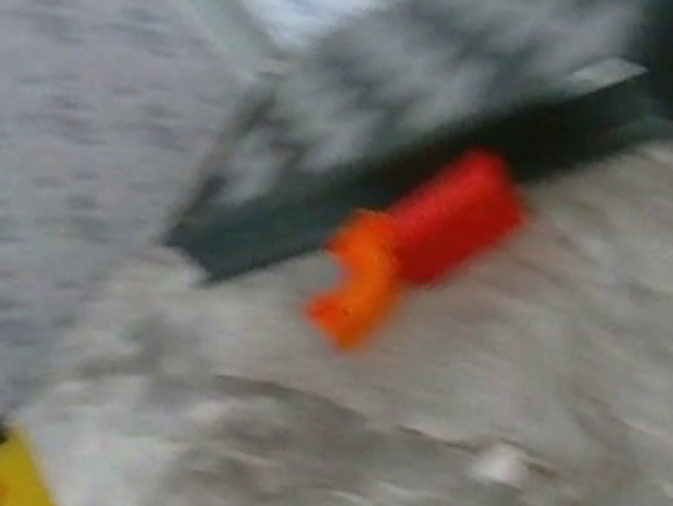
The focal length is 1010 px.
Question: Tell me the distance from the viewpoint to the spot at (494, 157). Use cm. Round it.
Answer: 47

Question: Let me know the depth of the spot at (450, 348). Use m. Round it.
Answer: 0.43

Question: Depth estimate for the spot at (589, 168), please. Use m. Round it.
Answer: 0.46

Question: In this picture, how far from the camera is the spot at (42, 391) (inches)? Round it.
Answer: 30

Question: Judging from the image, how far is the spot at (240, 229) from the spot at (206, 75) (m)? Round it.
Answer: 0.41

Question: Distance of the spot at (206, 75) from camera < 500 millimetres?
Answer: No.

